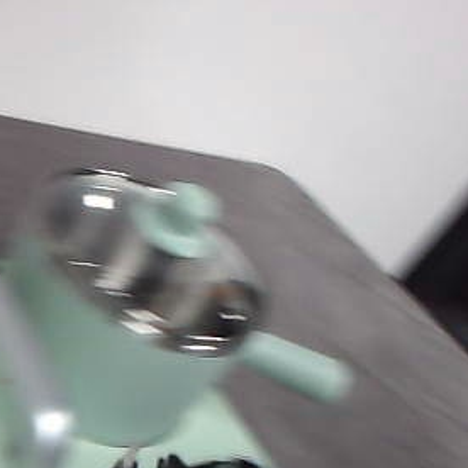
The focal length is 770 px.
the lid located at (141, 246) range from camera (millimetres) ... 446
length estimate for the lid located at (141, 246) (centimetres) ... 15.1
